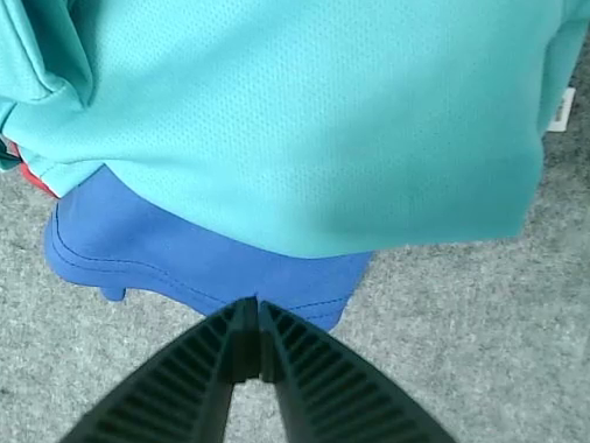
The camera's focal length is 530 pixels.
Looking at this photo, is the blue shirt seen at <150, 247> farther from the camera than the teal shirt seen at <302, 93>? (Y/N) Y
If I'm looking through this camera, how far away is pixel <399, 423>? 8.8 centimetres
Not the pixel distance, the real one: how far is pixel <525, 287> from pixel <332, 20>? 14.7 centimetres
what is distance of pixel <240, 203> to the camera 15.6 centimetres
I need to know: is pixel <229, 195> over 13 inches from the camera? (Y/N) N
